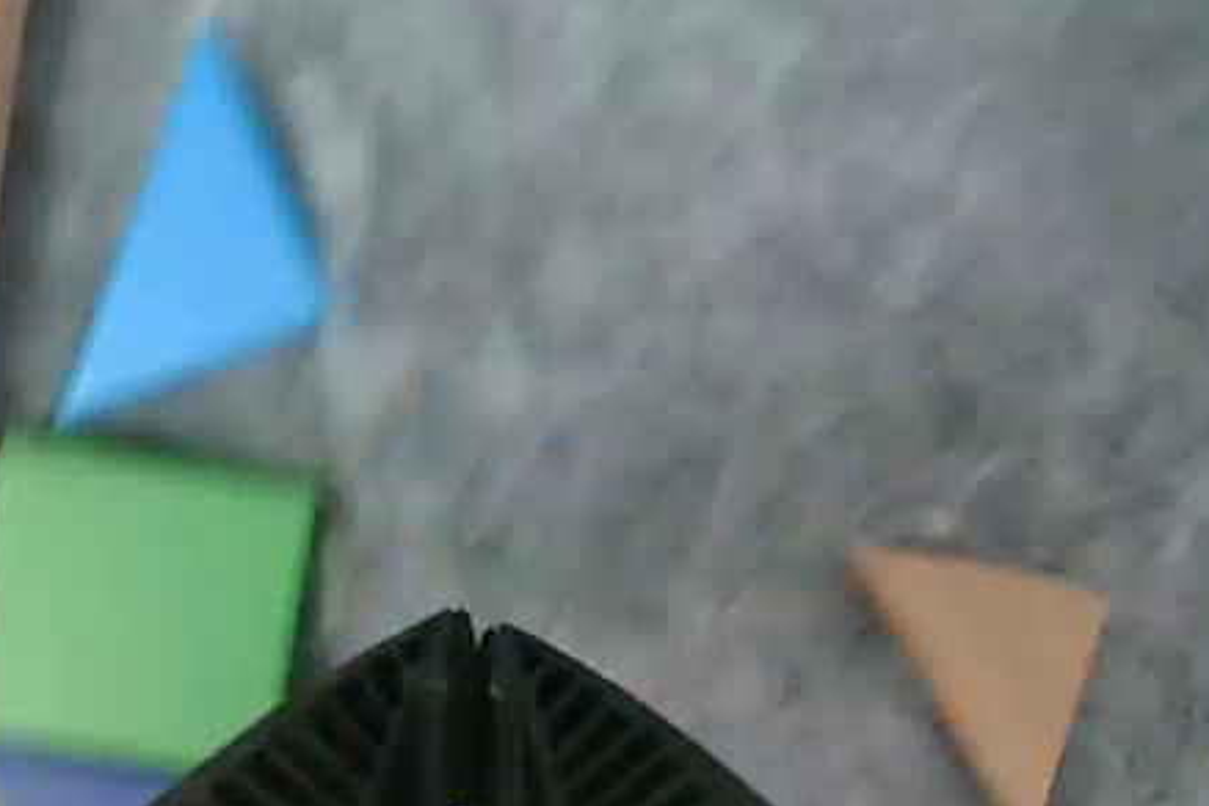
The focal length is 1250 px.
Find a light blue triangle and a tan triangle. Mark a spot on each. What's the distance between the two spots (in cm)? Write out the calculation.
Light blue triangle: at (208, 252), depth: about 14.1 cm
Tan triangle: at (992, 661), depth: about 15.9 cm
Gap across the image: about 10.7 cm
Depth gap = 15.9 - 14.1 = 1.8 cm
Straight-line distance = sqrt(gap across the image^2 + depth gap^2) = sqrt(10.7^2 + 1.8^2) = 10.9 cm
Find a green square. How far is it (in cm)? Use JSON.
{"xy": [136, 597], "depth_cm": 14.6}
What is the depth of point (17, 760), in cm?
14.8
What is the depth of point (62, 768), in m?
0.149
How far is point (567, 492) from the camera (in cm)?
15.6
